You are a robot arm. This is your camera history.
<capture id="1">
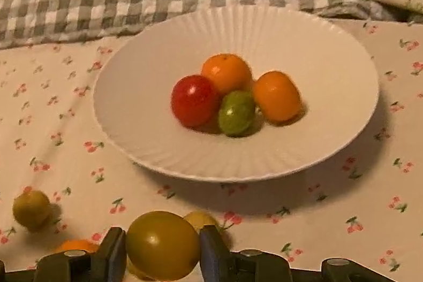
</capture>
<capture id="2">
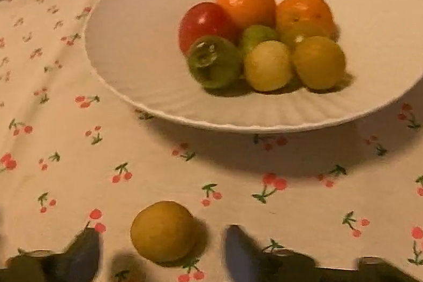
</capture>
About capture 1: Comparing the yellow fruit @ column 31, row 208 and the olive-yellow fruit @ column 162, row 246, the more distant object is the yellow fruit.
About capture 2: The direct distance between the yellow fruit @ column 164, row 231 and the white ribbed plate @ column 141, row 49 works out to 5.0 inches.
